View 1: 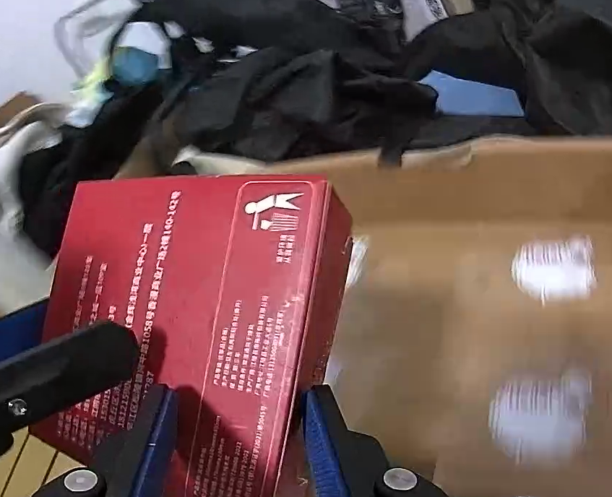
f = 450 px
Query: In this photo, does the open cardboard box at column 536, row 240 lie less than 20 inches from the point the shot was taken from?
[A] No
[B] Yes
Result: [B]
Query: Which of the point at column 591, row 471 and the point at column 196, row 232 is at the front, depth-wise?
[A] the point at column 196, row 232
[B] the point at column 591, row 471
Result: [A]
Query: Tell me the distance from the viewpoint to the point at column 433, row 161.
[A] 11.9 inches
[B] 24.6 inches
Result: [A]
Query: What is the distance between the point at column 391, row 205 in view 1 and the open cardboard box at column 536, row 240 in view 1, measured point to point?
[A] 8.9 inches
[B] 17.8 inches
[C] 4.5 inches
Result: [C]
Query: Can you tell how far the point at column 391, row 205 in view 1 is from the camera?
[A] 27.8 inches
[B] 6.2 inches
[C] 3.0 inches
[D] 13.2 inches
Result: [D]
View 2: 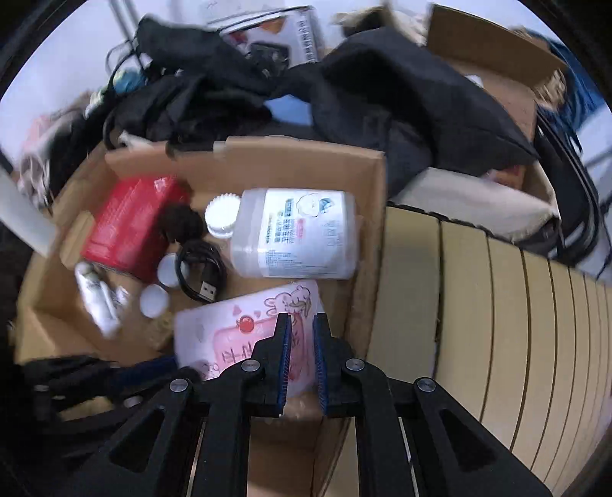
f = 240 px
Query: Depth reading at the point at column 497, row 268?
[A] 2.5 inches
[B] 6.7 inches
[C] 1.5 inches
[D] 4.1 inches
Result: [B]
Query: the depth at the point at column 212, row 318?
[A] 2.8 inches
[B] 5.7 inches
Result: [B]
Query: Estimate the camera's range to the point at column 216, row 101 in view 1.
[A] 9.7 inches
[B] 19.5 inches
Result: [B]
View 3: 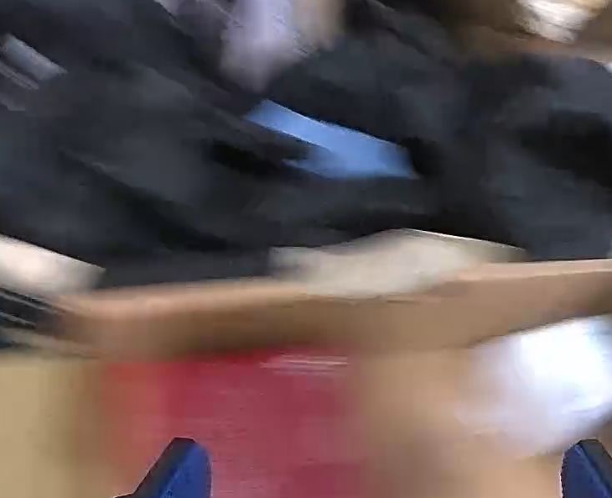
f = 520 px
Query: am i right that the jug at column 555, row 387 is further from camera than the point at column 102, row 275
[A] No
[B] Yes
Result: [A]
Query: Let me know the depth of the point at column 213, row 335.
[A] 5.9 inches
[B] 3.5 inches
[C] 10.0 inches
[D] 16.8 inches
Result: [C]
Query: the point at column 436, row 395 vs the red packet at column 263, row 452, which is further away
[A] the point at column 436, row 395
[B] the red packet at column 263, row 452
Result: [A]
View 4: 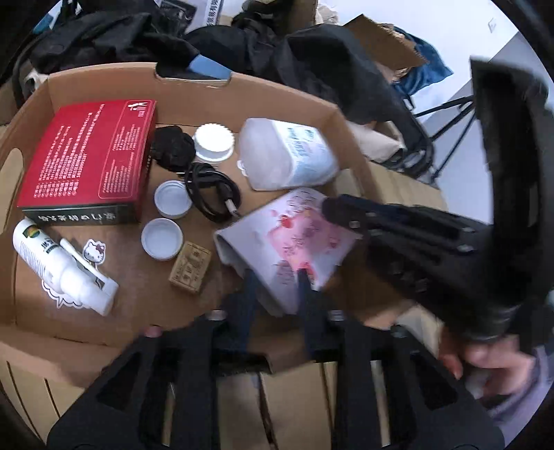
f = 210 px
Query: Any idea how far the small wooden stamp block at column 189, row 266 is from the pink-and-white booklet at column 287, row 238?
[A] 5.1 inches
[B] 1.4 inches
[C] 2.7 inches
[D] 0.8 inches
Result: [C]
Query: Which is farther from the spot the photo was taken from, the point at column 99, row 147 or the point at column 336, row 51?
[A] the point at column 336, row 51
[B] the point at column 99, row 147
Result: [A]
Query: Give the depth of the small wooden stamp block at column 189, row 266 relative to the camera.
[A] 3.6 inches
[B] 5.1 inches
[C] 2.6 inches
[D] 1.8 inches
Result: [B]
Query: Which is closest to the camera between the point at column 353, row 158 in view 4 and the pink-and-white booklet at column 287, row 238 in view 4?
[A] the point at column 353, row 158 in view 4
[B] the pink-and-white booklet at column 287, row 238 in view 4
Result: [B]
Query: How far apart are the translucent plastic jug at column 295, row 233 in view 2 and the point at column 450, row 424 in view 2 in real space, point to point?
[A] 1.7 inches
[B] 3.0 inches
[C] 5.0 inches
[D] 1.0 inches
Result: [C]
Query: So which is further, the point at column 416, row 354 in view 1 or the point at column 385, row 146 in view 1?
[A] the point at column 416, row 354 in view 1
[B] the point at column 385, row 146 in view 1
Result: [B]
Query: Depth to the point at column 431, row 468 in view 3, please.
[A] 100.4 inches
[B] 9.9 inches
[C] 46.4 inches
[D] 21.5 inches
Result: [B]
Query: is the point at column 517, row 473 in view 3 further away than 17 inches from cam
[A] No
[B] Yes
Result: [A]
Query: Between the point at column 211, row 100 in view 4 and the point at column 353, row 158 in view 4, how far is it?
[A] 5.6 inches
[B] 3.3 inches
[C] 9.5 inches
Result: [A]
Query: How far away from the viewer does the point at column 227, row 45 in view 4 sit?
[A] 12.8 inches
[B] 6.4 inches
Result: [A]
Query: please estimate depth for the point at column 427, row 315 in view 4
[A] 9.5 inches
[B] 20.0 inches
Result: [A]
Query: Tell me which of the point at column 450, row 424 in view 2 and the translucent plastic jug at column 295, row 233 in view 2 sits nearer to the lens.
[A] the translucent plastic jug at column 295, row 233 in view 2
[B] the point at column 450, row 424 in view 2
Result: [B]
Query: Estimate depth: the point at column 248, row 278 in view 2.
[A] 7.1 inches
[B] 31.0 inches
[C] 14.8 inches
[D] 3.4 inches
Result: [A]
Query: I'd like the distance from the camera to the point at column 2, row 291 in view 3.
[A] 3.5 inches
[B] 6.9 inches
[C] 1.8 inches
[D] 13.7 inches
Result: [D]
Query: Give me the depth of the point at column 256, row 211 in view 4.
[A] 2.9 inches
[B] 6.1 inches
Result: [B]
